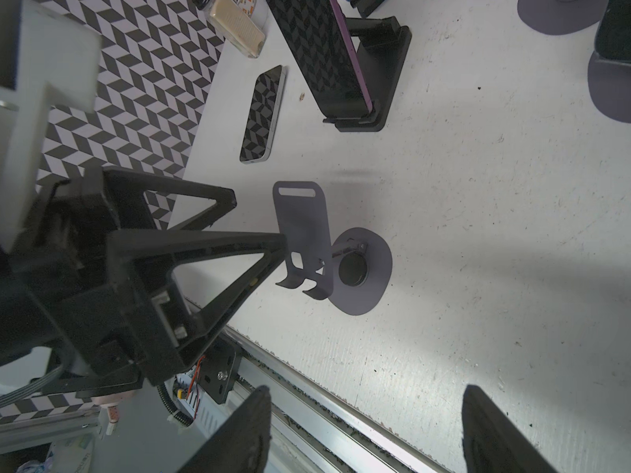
Prompt: camera to point column 166, row 84 longer than camera to point column 62, row 128?
Response: yes

Prompt: Between point column 200, row 19 and point column 406, row 181, what's the distance? I need it in inches.
Response: 25.3 inches

Prompt: Nearer to camera: point column 417, row 351, or point column 200, row 19?
Response: point column 417, row 351

Prompt: which is nearer, point column 100, row 108 or point column 428, row 221
Response: point column 428, row 221

